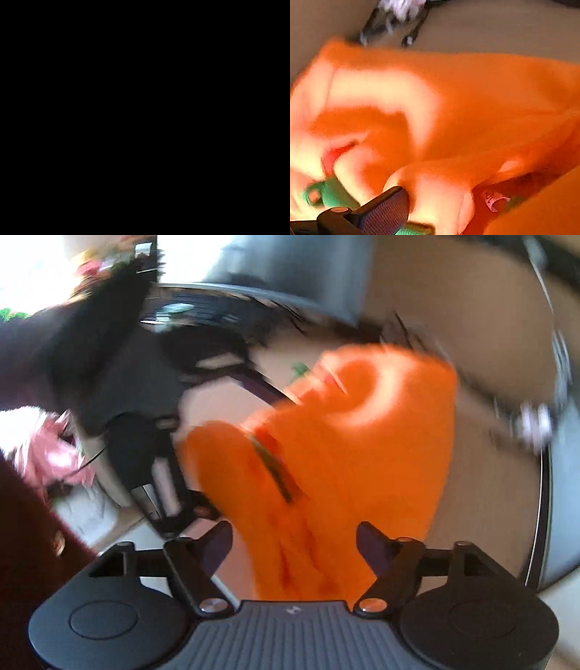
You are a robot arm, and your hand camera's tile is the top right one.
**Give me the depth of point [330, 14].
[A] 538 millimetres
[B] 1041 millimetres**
[A] 538 millimetres

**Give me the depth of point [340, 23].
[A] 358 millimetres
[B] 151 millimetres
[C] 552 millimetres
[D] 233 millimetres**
[C] 552 millimetres

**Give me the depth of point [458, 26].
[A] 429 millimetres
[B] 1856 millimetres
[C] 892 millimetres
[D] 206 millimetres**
[A] 429 millimetres

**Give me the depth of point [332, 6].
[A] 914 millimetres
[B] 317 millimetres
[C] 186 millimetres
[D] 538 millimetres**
[D] 538 millimetres

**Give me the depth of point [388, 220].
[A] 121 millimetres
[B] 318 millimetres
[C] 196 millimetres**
[A] 121 millimetres

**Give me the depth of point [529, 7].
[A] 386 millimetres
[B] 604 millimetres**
[A] 386 millimetres

